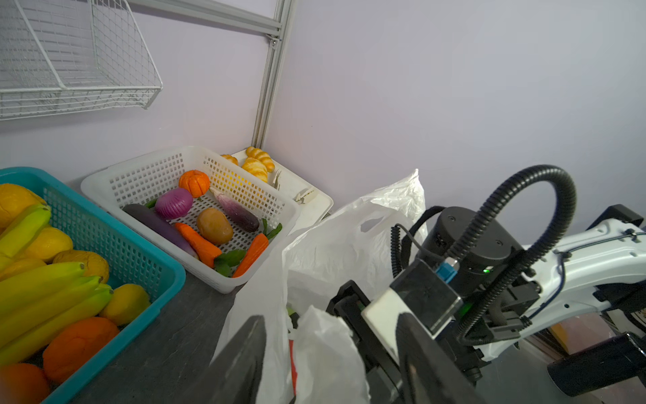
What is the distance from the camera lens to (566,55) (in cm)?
46.4

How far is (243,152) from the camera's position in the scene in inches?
32.68

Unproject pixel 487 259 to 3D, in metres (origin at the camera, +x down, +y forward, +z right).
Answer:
(0.043, 0.173, 0.122)

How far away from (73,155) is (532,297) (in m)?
0.740

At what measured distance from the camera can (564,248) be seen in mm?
269

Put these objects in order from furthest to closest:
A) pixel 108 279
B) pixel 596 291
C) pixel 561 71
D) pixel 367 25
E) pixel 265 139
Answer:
pixel 265 139, pixel 367 25, pixel 561 71, pixel 108 279, pixel 596 291

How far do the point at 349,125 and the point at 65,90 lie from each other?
23.33 inches

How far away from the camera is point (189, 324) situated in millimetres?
399

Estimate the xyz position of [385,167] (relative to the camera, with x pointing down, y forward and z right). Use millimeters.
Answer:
(-92, 706, 181)

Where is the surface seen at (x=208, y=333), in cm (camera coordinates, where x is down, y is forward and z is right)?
(22.2, 39.9, -21.0)

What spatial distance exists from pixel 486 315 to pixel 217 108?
2.400 feet

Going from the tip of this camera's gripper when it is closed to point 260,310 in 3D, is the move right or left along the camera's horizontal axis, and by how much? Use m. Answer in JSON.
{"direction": "left", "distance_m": 0.055}

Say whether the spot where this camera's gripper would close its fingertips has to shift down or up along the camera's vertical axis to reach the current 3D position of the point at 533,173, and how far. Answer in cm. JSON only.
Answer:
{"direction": "up", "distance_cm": 6.6}

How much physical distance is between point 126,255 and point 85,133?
24.4 centimetres

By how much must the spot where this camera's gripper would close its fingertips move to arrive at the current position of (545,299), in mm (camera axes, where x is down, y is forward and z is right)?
(58, 166, 252)

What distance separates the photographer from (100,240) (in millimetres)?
384

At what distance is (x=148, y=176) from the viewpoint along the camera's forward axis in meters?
0.510

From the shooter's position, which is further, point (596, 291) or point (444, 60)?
point (444, 60)

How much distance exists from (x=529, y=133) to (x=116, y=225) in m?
0.855

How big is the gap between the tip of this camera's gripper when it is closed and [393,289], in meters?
0.049

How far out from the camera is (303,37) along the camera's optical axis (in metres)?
0.674

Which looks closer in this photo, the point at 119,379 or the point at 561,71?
the point at 119,379

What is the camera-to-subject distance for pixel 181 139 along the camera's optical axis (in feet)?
1.987

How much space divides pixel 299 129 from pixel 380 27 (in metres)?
0.362

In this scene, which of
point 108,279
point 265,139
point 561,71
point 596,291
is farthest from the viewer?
point 265,139

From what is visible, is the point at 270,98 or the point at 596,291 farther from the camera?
the point at 270,98

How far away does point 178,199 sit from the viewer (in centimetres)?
50.1
